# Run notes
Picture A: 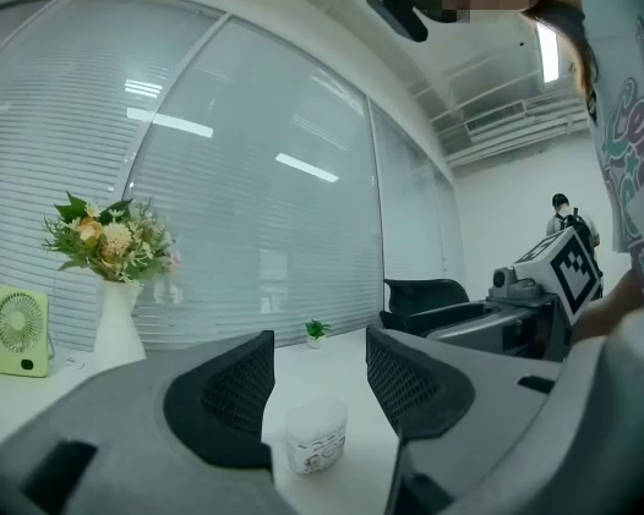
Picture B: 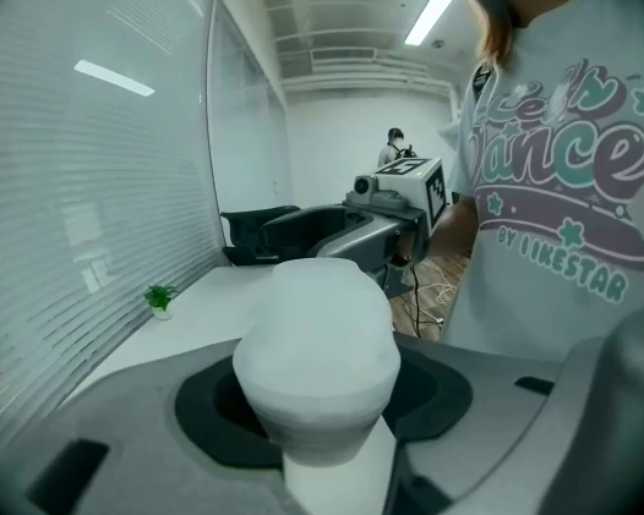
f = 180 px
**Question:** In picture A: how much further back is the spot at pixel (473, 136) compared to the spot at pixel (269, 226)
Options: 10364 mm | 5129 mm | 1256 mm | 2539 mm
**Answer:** 1256 mm

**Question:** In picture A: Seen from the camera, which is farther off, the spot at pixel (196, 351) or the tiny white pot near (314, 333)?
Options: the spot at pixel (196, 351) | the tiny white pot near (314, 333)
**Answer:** the tiny white pot near (314, 333)

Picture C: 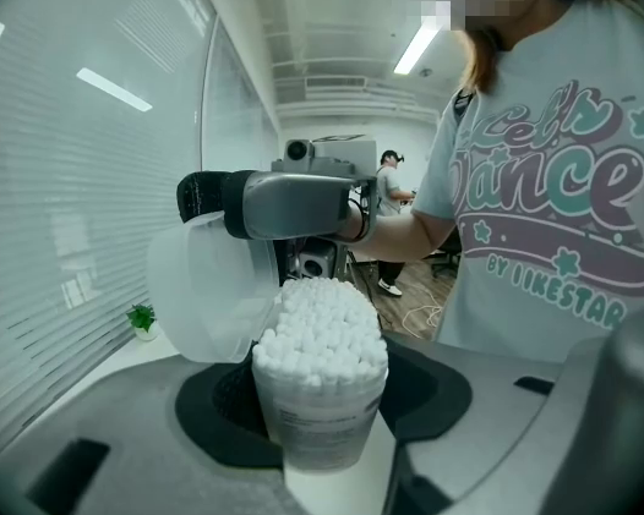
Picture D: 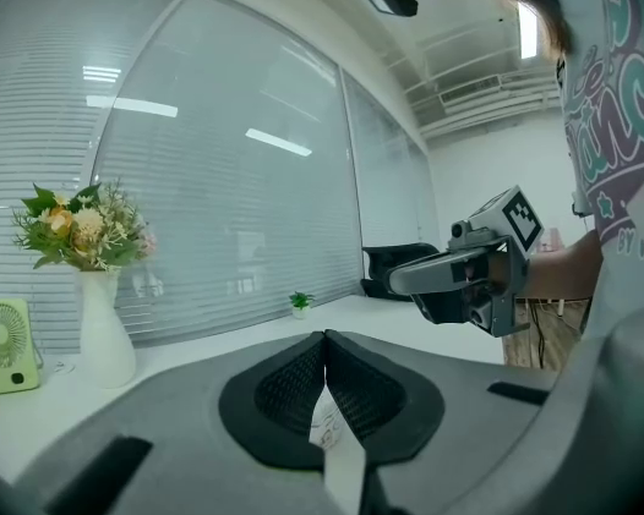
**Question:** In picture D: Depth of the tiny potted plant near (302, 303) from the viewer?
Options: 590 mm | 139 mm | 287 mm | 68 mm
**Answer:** 590 mm

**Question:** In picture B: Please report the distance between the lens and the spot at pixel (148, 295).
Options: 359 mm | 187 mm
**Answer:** 359 mm

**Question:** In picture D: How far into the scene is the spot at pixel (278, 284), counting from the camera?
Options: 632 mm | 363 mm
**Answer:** 632 mm

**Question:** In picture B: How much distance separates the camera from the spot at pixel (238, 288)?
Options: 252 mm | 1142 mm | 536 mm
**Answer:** 536 mm

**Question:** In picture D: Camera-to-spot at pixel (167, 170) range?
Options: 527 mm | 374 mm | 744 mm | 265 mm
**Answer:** 374 mm

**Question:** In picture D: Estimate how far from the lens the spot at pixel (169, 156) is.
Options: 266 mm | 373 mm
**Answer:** 373 mm

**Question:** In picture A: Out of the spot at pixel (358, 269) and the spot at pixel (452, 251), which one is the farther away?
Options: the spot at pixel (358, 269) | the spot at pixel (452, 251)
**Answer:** the spot at pixel (452, 251)

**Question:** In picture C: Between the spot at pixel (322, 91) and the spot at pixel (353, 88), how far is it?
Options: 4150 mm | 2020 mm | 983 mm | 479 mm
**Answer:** 479 mm

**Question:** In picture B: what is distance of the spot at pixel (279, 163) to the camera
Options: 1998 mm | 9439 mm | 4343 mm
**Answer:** 1998 mm

